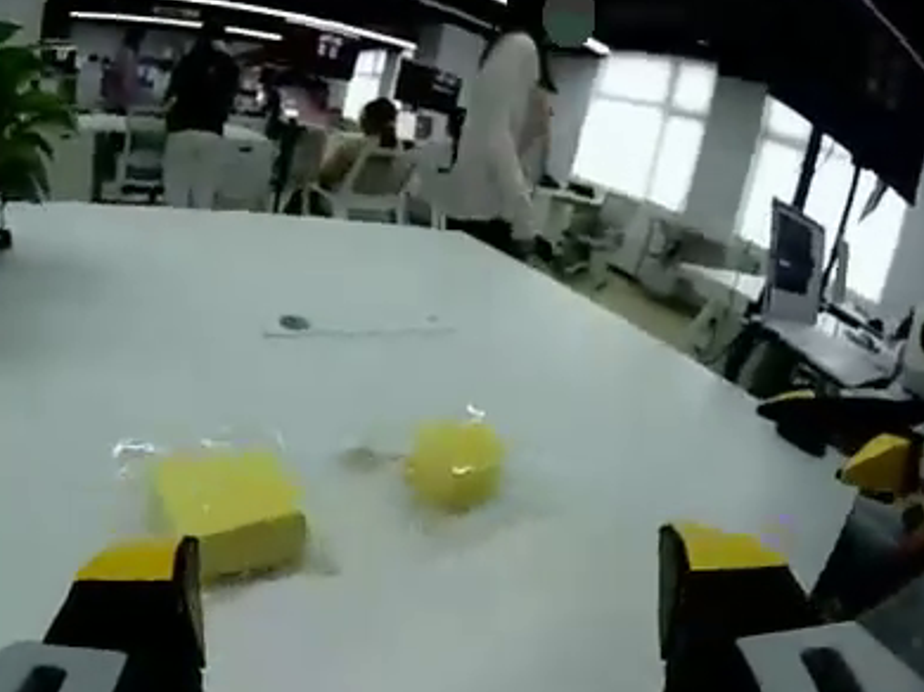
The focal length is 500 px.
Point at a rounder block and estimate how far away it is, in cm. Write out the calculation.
Location: (448, 458)
Opposite edges: (406, 465), (503, 465)
Size in the image = 503 - 406 = 97 px
Real size ~ 7.7 cm
Depth = focal length * real size / size in the image = 500 * 7.7 / 97 = 39.7 cm
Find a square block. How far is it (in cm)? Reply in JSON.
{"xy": [226, 508], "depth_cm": 26.0}
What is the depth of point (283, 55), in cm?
311.4
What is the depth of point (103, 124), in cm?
252.7
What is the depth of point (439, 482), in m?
0.364
